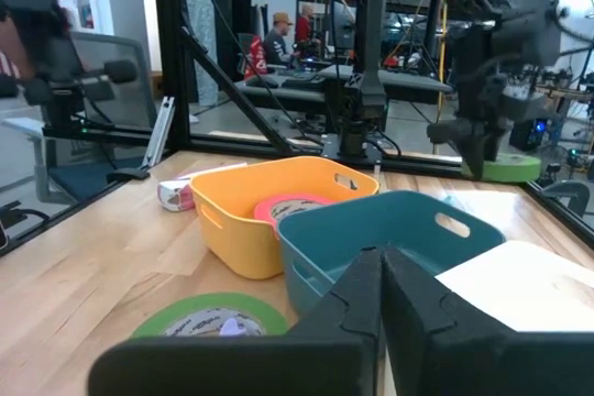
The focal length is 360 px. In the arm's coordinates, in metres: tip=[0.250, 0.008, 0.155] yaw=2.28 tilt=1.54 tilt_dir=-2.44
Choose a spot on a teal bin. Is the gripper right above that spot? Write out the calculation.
Teal bin: pixel (396, 219)
Spot straight below the gripper: below the image
Offset right in the image ≈ 0.065 m
Offset up in the image ≈ 0.304 m
Image right, in the arm's axes = (cos(yaw), sin(yaw)) = (cos(2.28), sin(2.28)) = (-0.651, 0.759)
Image up, in the arm's axes = (-sin(yaw), cos(yaw)) = (-0.759, -0.651)
Move = offset right × image right + offset up × image up = 0.065 × (-0.651, 0.759) + 0.304 × (-0.759, -0.651) = (-0.273, -0.149) m
New position = tip + move = (0.250, 0.008) + (-0.273, -0.149) = (-0.023, -0.141) m
Length of the move = √((-0.273)² + (-0.149)²) = 0.311 m
Lined up (within 0.02 m)? 0.311 ≥ 0.02, so no
